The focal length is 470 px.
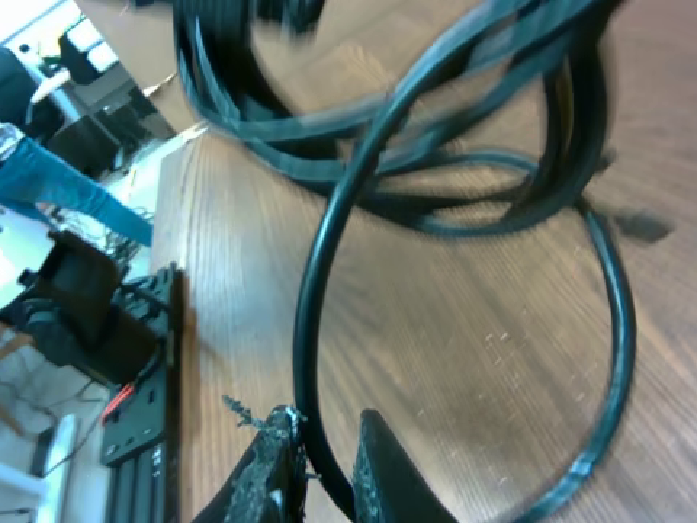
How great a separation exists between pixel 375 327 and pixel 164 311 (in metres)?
0.242

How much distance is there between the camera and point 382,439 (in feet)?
0.254

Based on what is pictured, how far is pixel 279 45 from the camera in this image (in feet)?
2.813

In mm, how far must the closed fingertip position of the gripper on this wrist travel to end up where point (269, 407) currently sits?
315

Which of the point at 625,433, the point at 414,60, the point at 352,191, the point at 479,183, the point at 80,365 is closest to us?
the point at 352,191

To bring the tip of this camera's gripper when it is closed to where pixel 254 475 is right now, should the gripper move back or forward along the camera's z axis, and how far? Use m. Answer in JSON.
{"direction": "back", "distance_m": 0.030}

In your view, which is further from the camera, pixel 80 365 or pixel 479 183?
pixel 479 183

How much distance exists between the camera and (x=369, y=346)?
38.8 centimetres

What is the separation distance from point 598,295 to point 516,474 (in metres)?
0.136

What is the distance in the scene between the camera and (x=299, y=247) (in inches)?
20.38

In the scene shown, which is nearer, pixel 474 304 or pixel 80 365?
pixel 474 304

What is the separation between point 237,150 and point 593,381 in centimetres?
63.5

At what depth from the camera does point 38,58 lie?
268.7 centimetres

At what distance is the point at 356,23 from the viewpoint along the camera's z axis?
868mm

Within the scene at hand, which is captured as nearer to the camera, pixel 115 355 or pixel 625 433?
pixel 625 433

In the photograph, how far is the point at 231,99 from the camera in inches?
4.63

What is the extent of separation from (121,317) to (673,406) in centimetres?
42.0

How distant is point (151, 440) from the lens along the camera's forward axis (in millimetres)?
387

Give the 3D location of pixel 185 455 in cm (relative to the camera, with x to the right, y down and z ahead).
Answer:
(-13.9, 16.5, 39.6)

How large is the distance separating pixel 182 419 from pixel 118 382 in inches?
2.75

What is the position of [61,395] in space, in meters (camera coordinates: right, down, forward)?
(-1.010, 0.473, 1.621)

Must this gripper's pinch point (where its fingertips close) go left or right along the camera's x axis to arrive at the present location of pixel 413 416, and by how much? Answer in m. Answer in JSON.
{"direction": "right", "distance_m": 0.048}

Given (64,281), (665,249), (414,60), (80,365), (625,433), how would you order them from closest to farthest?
(625,433) → (665,249) → (64,281) → (80,365) → (414,60)

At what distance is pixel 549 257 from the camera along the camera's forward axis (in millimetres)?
367

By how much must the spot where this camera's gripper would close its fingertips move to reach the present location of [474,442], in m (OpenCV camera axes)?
(0.082, 0.080, 0.206)

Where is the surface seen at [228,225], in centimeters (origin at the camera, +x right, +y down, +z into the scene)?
(-15.8, -4.7, 61.9)

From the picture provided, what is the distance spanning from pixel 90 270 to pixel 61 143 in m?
4.065
